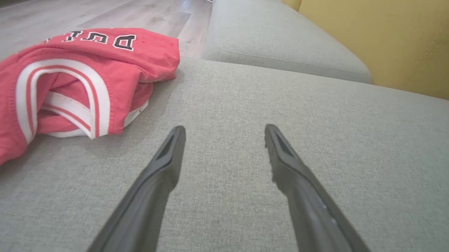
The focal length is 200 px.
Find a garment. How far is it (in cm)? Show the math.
Position in the image: (68, 80)
Edge pixels: (41, 43), (78, 135)
Apparent size = sqrt((78 - 41)^2 + (135 - 43)^2) = 99 px
True size ≈ 10.2 cm
Distance from the camera = focal length * true size / apparent size = 200 * 10.2 / 99 = 20.6 cm
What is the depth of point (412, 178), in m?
0.225
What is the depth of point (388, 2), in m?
0.675
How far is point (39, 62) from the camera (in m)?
0.193
